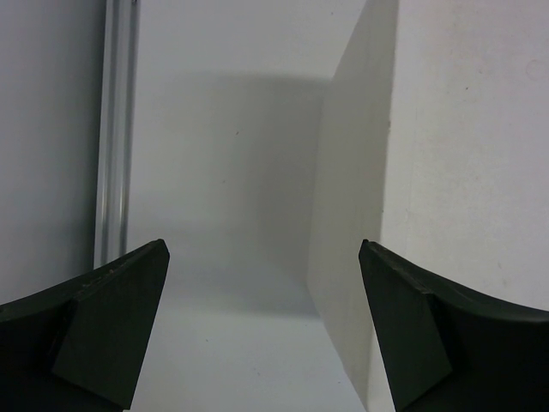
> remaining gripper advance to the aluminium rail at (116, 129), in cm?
30.6
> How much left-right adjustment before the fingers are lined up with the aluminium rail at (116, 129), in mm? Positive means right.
-218
